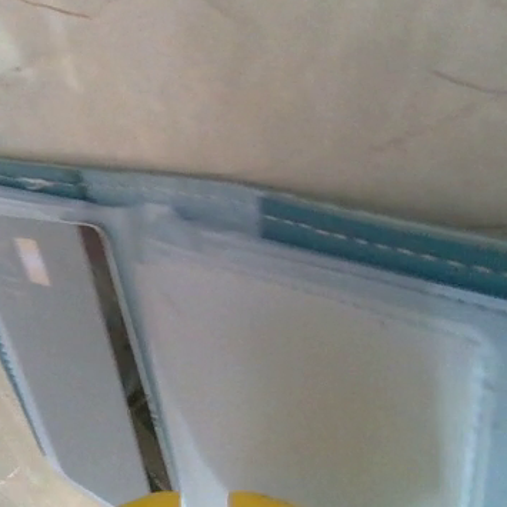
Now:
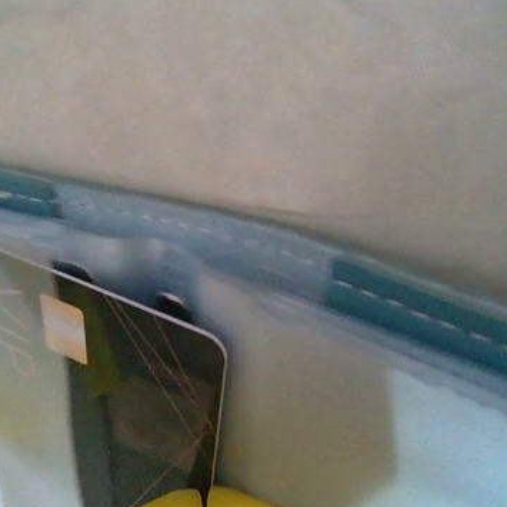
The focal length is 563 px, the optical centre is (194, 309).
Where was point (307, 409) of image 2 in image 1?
[251, 334]
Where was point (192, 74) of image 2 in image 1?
[143, 80]
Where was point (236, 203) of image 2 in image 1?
[187, 173]
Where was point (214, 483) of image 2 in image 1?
moved
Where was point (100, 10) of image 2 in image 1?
[84, 44]
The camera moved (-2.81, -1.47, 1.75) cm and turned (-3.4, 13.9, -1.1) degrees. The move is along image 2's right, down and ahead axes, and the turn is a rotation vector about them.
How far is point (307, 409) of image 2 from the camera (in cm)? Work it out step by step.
Match in image 1: (251, 334)
Lens distortion: small
Corrected for the turn = (251, 334) rotated by (3.4, -13.9, 1.1) degrees = (113, 300)
Disparity in x = 113 − 307 = -194 px
Pixels from centre = 113 − 194 = -81 px
Depth = (focal length × move right − pixels from centre × move ahead) / disparity = (563 × (-2.81) − (-81) × 1.75) / (-194) = (-1582.03 − (-141.75)) / (-194) = -1440.28 / (-194) = 7.4 cm
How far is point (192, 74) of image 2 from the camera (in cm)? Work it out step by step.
Match in image 1: (143, 80)
Lens distortion: small
Corrected for the turn = (143, 80) rotated by (3.4, -13.9, 1.1) degrees = (1, 24)
Disparity in x = 1 − 192 = -191 px
Pixels from centre = 1 − 194 = -193 px
Depth = (focal length × move right − pixels from centre × move ahead) / disparity = (563 × (-2.81) − (-193) × 1.75) / (-191) = (-1582.03 − (-337.75)) / (-191) = -1244.28 / (-191) = 6.5 cm
